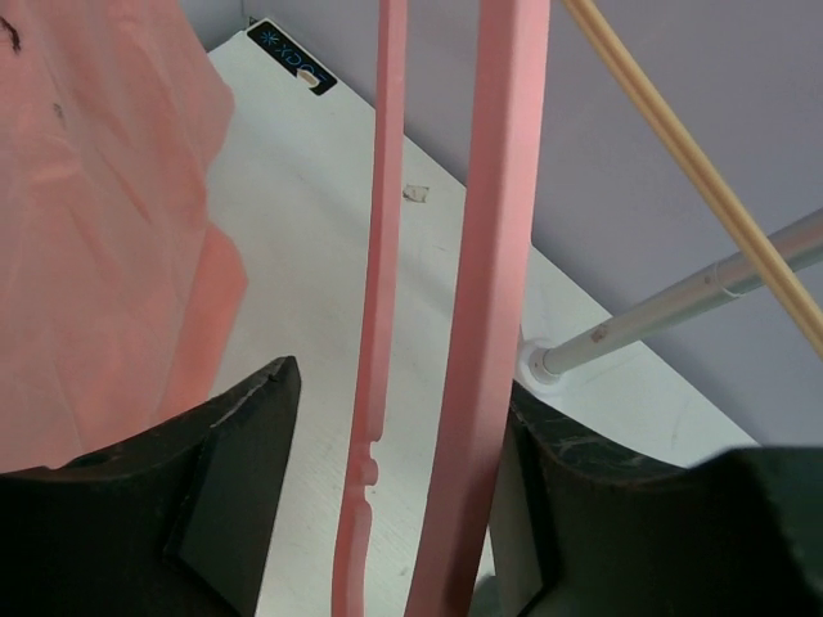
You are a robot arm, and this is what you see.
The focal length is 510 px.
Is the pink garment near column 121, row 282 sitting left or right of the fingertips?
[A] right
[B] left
[B] left

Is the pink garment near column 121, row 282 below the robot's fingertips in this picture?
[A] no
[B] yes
[A] no

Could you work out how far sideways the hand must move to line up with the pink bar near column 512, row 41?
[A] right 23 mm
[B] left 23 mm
[A] right 23 mm

